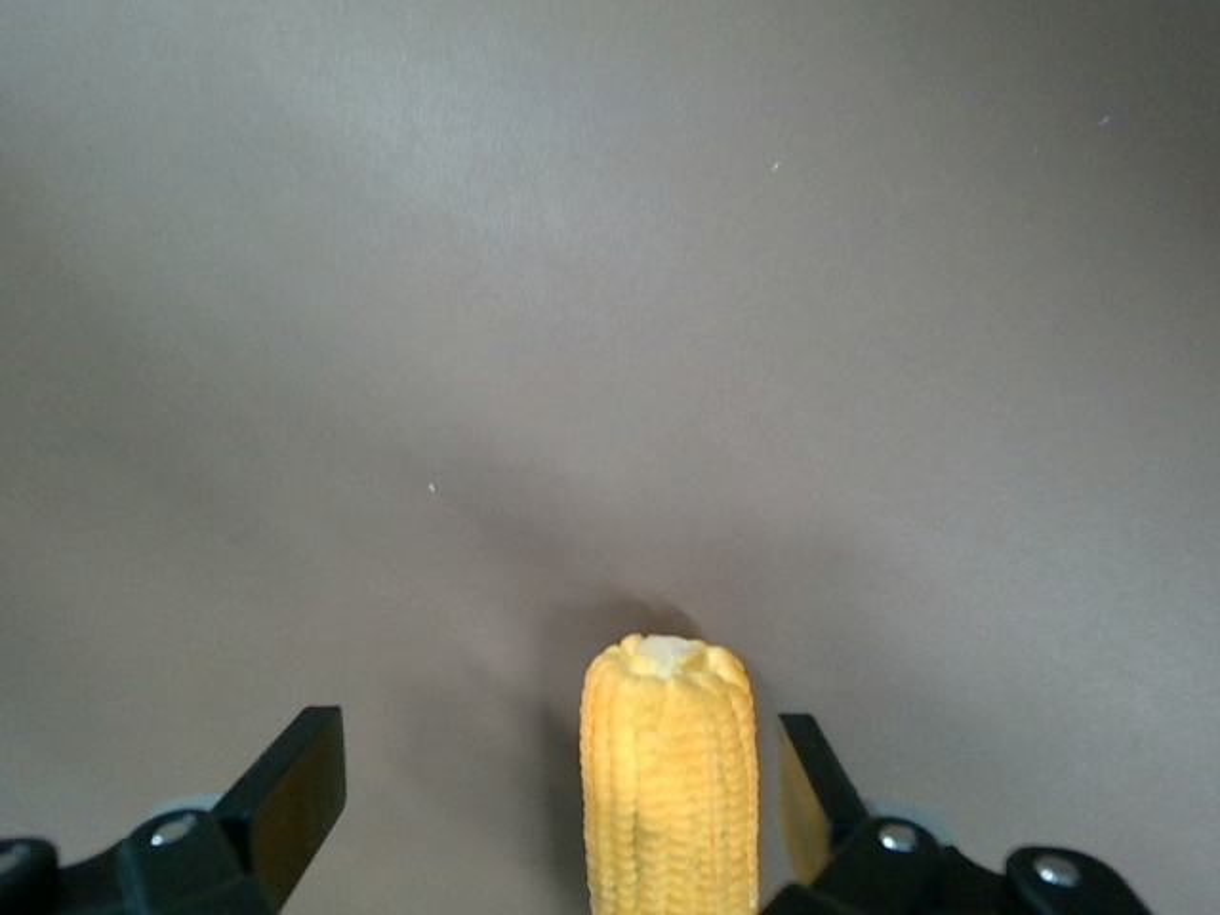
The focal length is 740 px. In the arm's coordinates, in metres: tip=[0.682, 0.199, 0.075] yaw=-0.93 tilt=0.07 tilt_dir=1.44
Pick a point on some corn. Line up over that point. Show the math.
Corn: pixel (668, 704)
Going straight down, the gripper lands at: (591, 627)
Error right in the image ≈ 0.024 m
Error up in the image ≈ -0.010 m
Image right, in the arm's axes = (cos(yaw), sin(yaw)) = (cos(-0.93), sin(-0.93)) = (0.598, -0.802)
Image up, in the arm's axes = (-sin(yaw), cos(yaw)) = (0.802, 0.598)
Move = error right * image right + error up * image up = 0.024 * (0.598, -0.802) + (-0.010) * (0.802, 0.598) = (0.006, -0.025) m
Goal = tip + move = (0.682, 0.199) + (0.006, -0.025) = (0.688, 0.174) m
Distance to move = sqrt(0.006^2 + (-0.025)^2) = 0.026 m
Lined up to begin with (within 0.02 m)? 0.026 >= 0.02, so no
